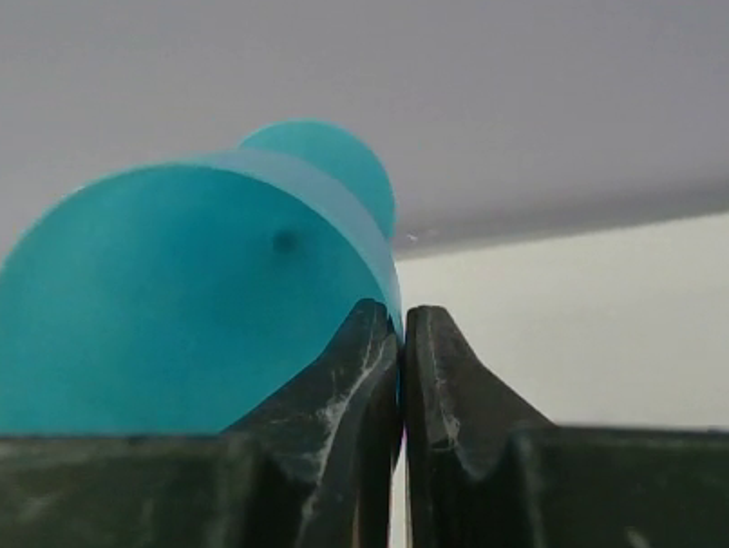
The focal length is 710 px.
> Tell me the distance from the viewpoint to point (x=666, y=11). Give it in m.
0.533 m
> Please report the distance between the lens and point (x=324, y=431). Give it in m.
0.082 m
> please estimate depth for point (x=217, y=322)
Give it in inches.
6.7 in
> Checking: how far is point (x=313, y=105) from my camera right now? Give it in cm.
64.9 cm
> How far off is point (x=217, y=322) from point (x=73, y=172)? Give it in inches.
25.6 in
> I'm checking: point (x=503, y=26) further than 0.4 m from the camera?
Yes
